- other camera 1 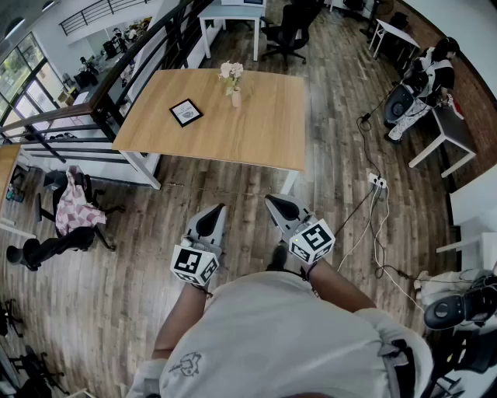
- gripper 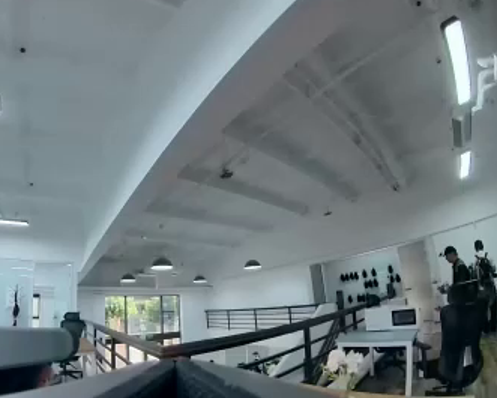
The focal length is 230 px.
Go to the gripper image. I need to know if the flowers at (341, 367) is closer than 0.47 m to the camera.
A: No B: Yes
A
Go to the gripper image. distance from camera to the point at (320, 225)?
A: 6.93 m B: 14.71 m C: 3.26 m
A
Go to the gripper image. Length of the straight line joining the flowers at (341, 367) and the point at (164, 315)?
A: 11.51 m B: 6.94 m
B
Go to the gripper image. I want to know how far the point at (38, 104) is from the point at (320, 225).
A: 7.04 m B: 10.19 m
A
